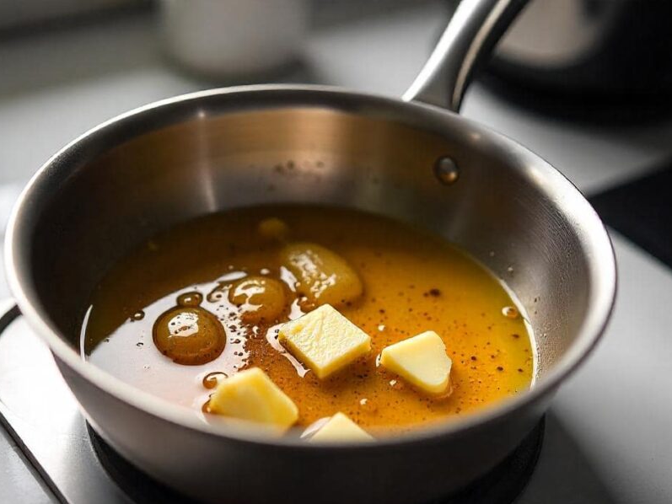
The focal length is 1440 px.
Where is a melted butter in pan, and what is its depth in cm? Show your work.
Position in the image: (268, 299)
Endpoints: (92, 299), (528, 334)
Span in the image = √((528 − 92)² + (334 − 299)²) = 437 px
Real span ≈ 15.5 cm
Depth = focal length × real span / span in the image = 1440 × 15.5 / 437 = 51.1 cm
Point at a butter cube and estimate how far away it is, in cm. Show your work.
Position in the image: (254, 399)
Endpoints: (217, 389), (297, 411)
Span in the image = √((297 − 217)² + (411 − 389)²) = 83 px
Real span ≈ 2.6 cm
Depth = focal length × real span / span in the image = 1440 × 2.6 / 83 = 45.1 cm
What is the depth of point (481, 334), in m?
0.505
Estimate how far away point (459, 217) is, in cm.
54.5
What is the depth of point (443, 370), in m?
0.474
